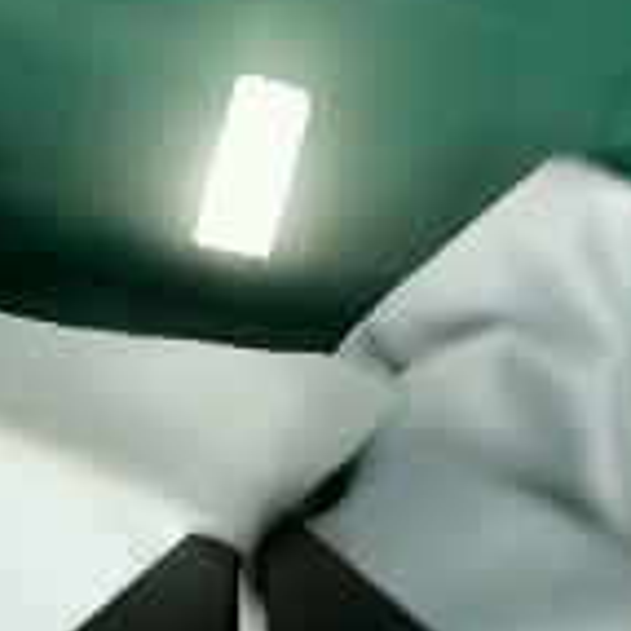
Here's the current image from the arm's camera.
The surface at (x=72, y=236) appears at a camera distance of 0.282 m.
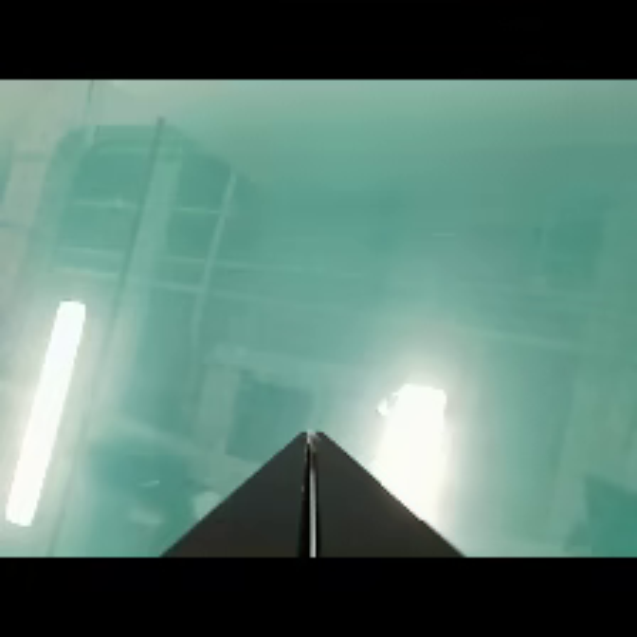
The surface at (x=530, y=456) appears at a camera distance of 0.361 m.
